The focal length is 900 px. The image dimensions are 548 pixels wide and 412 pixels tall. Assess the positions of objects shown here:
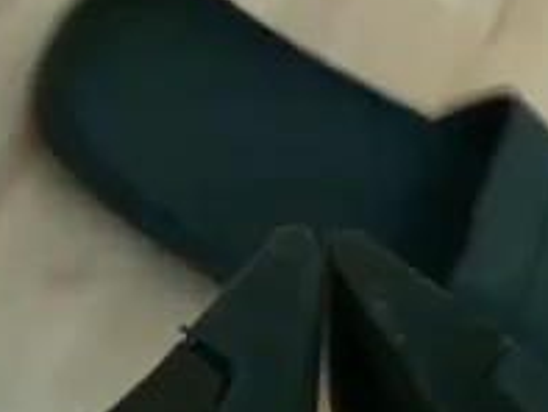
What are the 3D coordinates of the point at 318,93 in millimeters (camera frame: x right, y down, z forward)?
(17, -44, 348)

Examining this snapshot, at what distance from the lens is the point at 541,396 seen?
0.067 meters

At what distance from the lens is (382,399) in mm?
78

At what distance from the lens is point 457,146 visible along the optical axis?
0.356 m

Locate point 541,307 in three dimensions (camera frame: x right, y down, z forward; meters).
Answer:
(0.089, 0.033, 0.310)

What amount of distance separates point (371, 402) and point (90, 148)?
0.783 ft

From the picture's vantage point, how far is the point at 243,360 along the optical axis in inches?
2.84

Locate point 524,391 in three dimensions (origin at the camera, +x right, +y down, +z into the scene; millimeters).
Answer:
(18, 13, 68)

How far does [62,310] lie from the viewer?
31.2 centimetres

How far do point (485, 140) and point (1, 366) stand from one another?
0.623 ft

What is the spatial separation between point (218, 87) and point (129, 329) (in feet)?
0.303

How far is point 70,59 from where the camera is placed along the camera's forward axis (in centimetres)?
31.0

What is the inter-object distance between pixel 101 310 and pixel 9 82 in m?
0.092

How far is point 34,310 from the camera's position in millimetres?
309

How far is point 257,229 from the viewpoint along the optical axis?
322 mm

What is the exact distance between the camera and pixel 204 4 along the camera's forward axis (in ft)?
1.107
